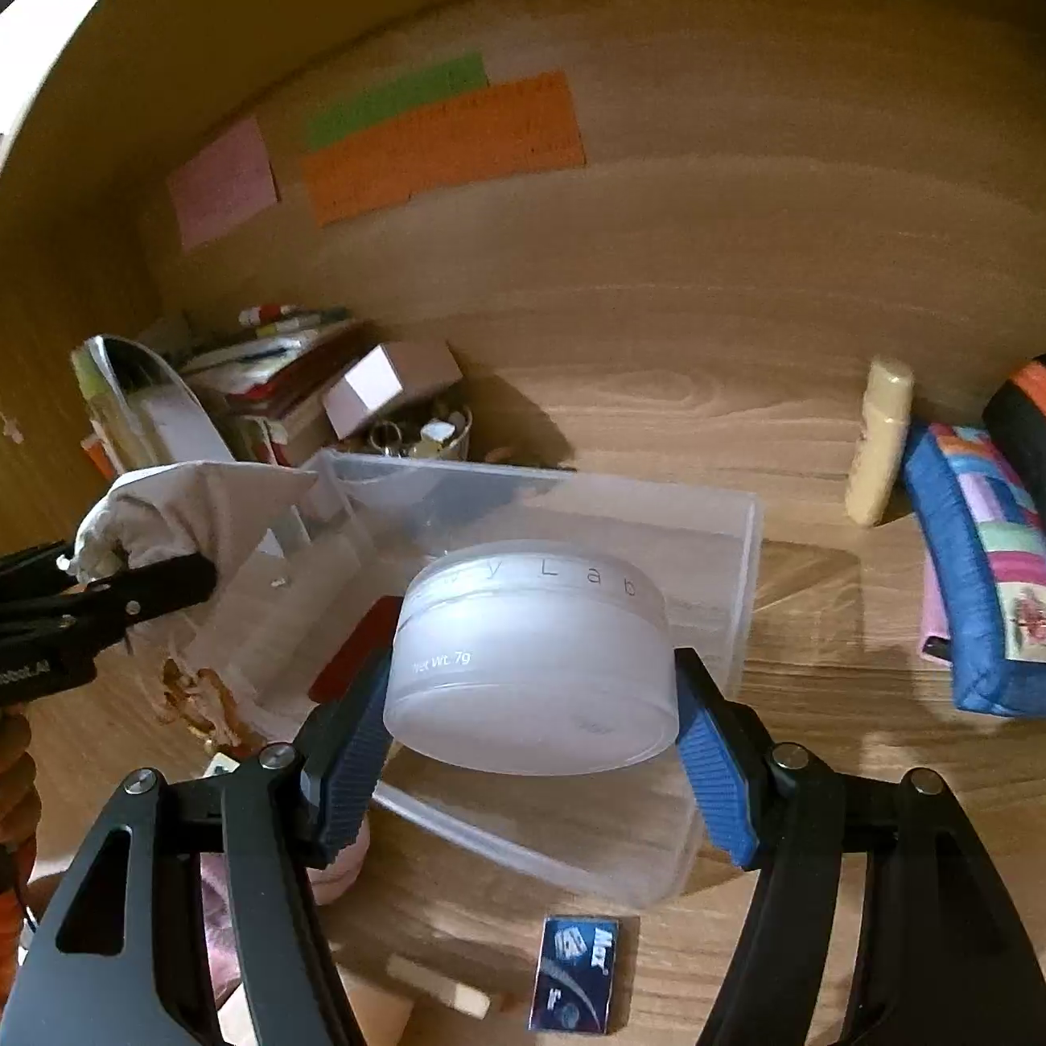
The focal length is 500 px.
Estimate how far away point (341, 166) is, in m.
0.259
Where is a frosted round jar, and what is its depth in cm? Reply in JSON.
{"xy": [535, 662], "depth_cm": 8.7}
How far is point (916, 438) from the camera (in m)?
0.219
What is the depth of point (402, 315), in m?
0.330
